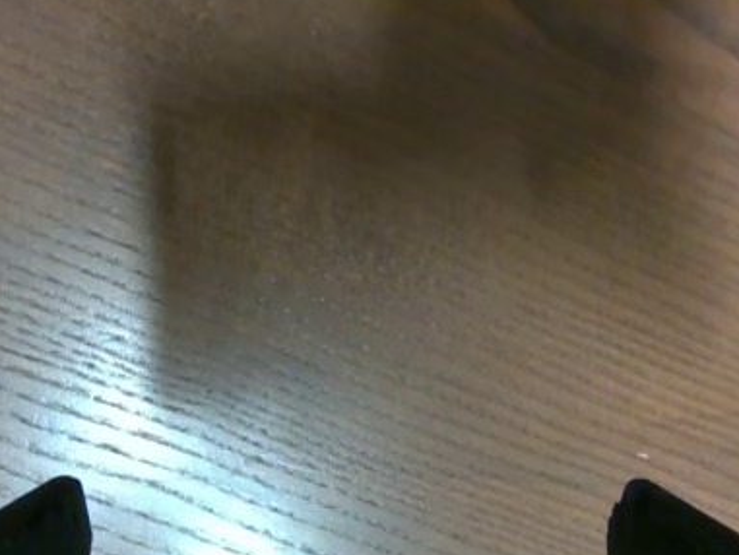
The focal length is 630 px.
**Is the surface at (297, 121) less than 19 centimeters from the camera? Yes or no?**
yes

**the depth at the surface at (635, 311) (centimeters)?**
Its depth is about 16.1 centimeters.

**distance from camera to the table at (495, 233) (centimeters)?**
15.2 centimeters or so.

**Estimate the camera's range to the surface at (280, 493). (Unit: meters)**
Close to 0.155 meters.

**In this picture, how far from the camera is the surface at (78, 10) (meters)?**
I'd say 0.131 meters.

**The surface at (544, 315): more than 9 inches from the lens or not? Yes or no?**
no

